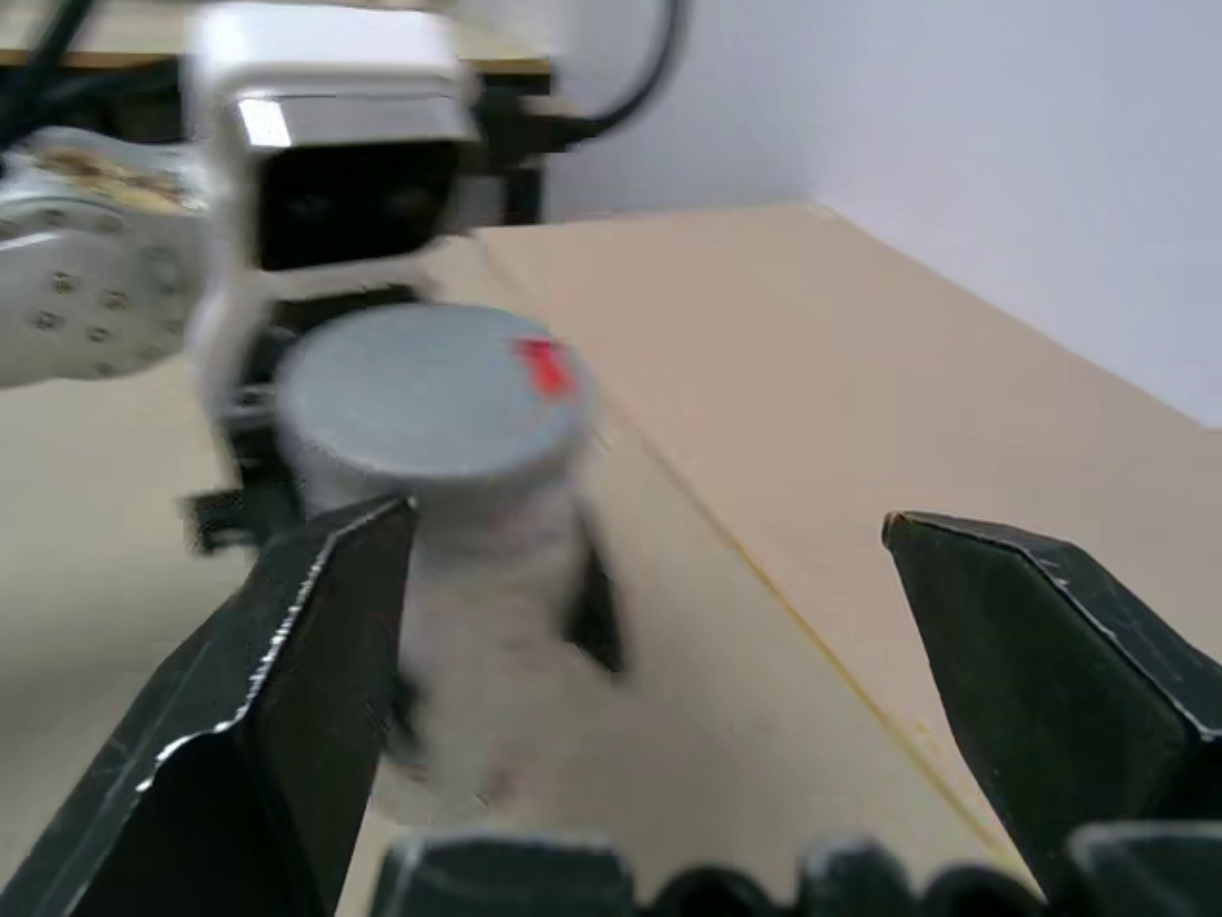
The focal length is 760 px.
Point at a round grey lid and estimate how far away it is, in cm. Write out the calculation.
Pixel: (413, 396)
Opposite edges: (277, 397), (590, 397)
Apparent size = 590 − 277 = 313 px
True size ≈ 5.2 cm
Depth = focal length × true size ÷ apparent size = 760 × 5.2 ÷ 313 = 12.6 cm
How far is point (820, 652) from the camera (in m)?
0.325
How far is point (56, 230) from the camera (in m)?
0.173
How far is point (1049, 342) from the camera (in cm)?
63.2
